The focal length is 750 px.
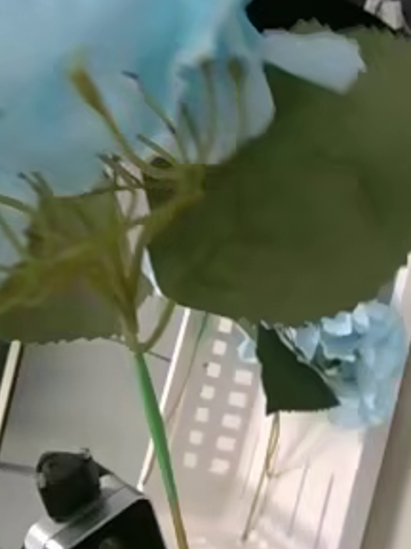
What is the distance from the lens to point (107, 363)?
7.493ft

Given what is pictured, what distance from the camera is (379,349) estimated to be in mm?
579

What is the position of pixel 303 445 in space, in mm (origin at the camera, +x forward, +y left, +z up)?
(740, -95, -165)

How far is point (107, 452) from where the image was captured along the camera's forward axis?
91.11 inches

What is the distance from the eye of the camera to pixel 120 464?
2.34 m

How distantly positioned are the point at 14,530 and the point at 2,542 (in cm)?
4.4

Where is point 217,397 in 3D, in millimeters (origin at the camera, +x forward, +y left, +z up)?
(842, -14, -135)

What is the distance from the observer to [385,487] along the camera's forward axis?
62.5cm

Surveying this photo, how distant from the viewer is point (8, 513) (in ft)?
7.21

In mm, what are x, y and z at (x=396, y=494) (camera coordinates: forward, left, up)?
(610, -153, -175)

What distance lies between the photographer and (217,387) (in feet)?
2.76

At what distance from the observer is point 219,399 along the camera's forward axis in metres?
0.84

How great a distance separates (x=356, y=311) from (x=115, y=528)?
1.115ft

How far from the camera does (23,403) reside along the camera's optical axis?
2.19 metres

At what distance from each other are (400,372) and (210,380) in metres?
0.28
